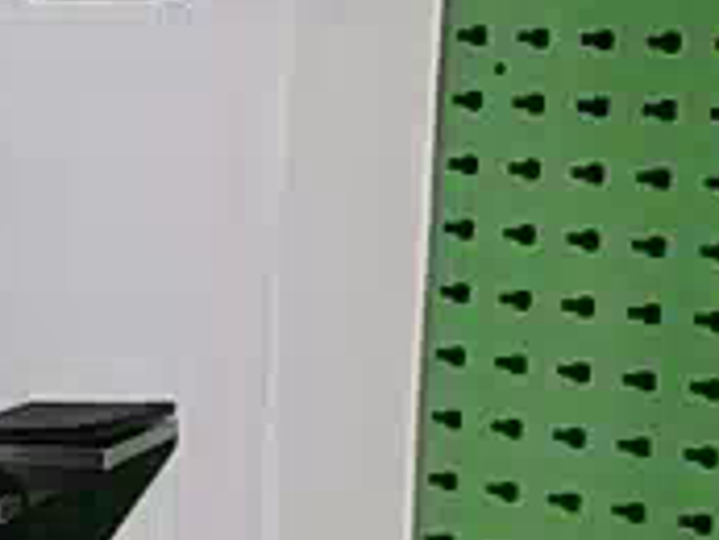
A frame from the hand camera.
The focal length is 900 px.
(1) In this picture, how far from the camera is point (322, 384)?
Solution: 0.589 metres
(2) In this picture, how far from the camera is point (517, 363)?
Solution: 0.688 metres
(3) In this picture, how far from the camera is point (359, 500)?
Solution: 0.654 metres
